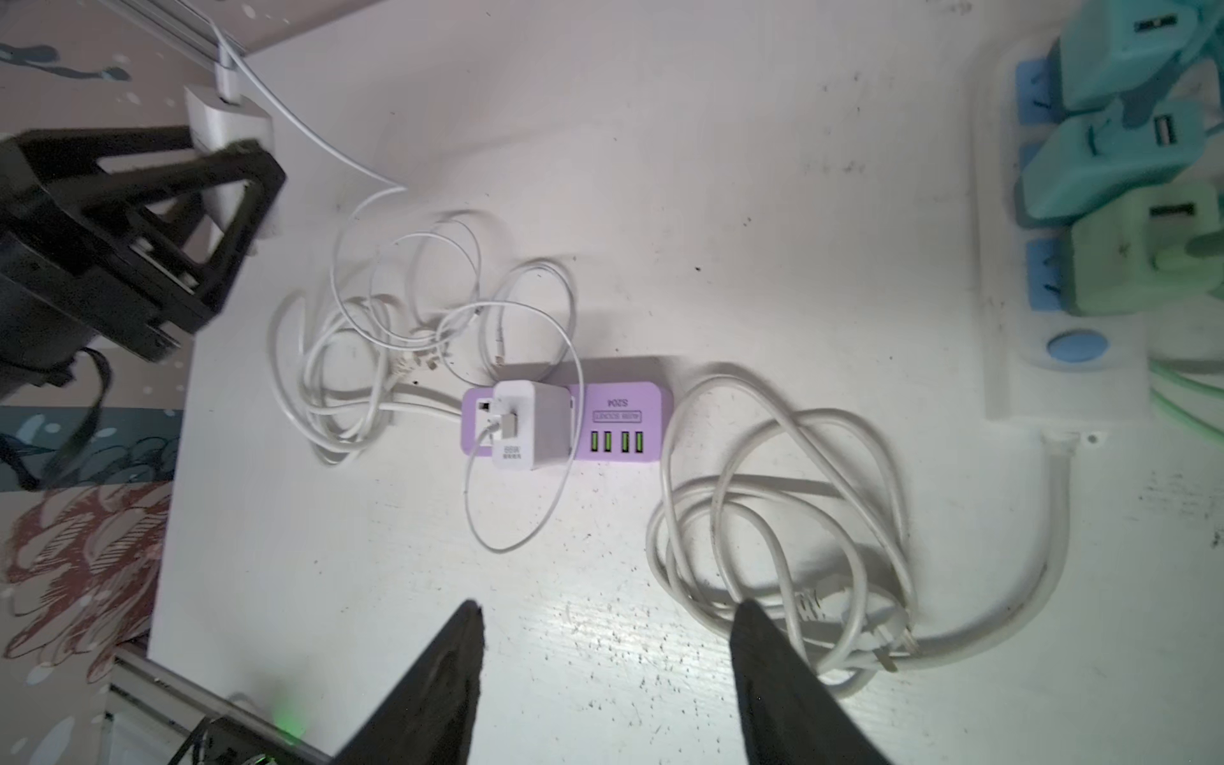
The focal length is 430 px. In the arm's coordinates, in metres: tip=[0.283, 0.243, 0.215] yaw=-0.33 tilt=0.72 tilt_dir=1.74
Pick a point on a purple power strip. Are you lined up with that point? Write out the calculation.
Purple power strip: pixel (625, 403)
Spot straight below the gripper: (724, 508)
Error right in the picture ~ -0.057 m
Error up in the picture ~ 0.062 m
Picture right, in the arm's axes = (cos(yaw), sin(yaw)) = (cos(-0.33), sin(-0.33)) = (0.946, -0.324)
Picture up, in the arm's axes = (-sin(yaw), cos(yaw)) = (0.324, 0.946)
Move = error right * picture right + error up * picture up = -0.057 * (0.946, -0.324) + 0.062 * (0.324, 0.946) = (-0.034, 0.077) m
Goal = tip + move = (0.283, 0.243) + (-0.034, 0.077) = (0.249, 0.320) m
Length of the move = sqrt((-0.034)**2 + 0.077**2) = 0.084 m
Lined up (within 0.02 m)? 0.084 >= 0.02, so no
